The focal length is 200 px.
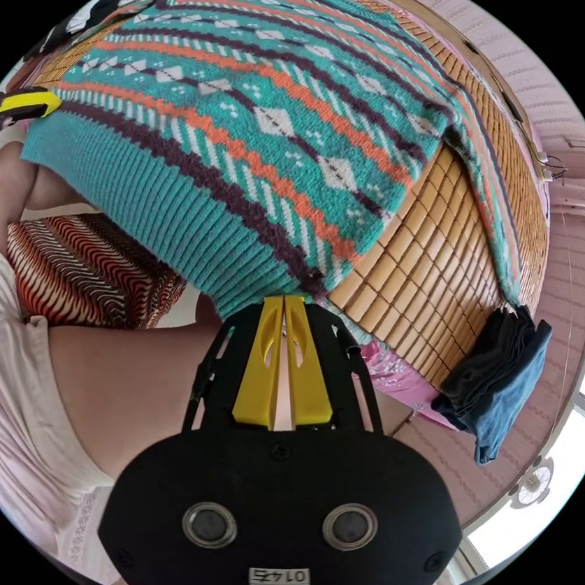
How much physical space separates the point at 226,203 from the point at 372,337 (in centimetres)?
21.2

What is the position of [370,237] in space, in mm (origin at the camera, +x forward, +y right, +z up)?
(163, 69, 49)

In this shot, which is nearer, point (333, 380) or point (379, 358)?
point (333, 380)

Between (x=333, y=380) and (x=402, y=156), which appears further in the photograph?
(x=402, y=156)

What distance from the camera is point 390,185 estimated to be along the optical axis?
0.529 feet

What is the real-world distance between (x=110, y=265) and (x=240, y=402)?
1.125 ft

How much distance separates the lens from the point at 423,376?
256 millimetres

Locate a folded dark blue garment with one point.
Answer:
(498, 381)

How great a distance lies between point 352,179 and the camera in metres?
0.16

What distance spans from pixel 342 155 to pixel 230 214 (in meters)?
0.12

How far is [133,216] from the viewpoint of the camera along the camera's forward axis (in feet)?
0.48

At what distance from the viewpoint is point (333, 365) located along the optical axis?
7.6cm

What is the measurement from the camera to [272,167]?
5.85 inches

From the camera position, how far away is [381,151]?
0.516ft

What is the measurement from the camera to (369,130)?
0.15 m

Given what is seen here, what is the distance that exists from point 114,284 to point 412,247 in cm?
41.8

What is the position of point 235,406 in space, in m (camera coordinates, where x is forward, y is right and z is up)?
(0.059, -0.019, -0.039)

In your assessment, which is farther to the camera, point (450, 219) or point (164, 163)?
point (450, 219)
